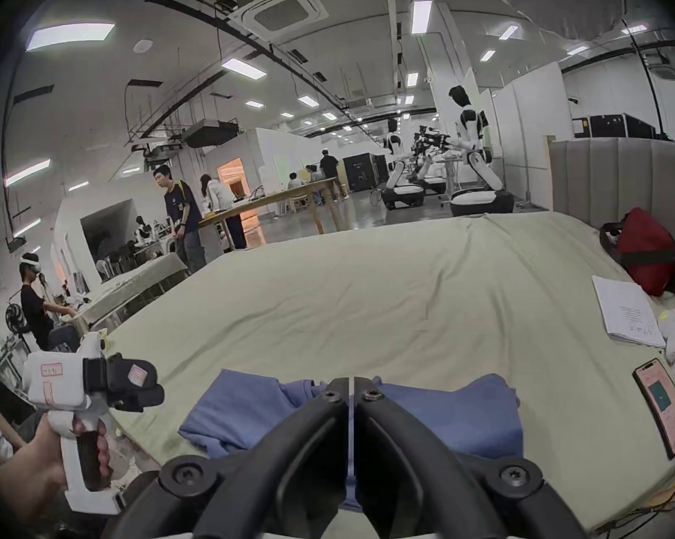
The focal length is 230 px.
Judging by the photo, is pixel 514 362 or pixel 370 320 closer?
pixel 514 362

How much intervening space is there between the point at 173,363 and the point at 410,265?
0.657 meters

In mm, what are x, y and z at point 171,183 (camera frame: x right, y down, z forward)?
(-1868, -987, 2094)

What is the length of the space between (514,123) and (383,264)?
3412mm

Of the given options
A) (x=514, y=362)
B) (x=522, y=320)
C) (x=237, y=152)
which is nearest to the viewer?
(x=514, y=362)

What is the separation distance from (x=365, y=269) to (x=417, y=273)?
6.30 inches

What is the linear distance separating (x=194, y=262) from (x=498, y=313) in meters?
2.688

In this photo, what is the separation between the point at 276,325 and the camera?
497 millimetres

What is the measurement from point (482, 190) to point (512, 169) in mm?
1332

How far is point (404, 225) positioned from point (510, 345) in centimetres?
83.0

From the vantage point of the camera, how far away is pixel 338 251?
0.889 meters

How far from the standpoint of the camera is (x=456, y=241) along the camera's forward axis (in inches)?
27.83

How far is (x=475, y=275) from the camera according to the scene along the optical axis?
47.9 cm

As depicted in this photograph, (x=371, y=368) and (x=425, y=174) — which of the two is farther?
(x=425, y=174)

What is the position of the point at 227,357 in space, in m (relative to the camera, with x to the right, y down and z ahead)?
(-0.226, 0.176, 0.419)

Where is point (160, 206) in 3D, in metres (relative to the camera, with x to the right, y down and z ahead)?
(-5.462, -2.006, 5.704)

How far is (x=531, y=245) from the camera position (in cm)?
53.2

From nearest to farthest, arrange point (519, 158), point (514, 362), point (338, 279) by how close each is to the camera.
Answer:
point (514, 362), point (338, 279), point (519, 158)

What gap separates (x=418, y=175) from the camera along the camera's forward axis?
4.494 metres

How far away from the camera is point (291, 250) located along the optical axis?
109.1cm

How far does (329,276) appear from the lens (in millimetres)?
680

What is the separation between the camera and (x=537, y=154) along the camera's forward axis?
6.290ft

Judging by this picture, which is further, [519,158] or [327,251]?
[519,158]
